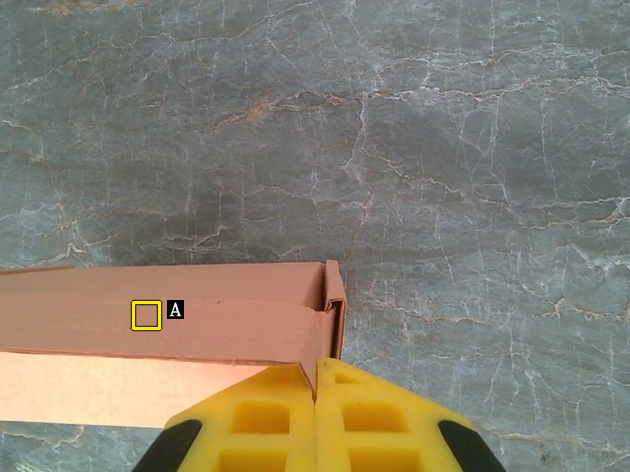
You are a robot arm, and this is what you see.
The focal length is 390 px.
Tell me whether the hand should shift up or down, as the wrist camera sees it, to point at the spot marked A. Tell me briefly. The answer is up.
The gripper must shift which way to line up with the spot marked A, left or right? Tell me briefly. From what I can see, left.
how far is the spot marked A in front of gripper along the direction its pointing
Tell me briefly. 1.0 cm in the pointing direction.
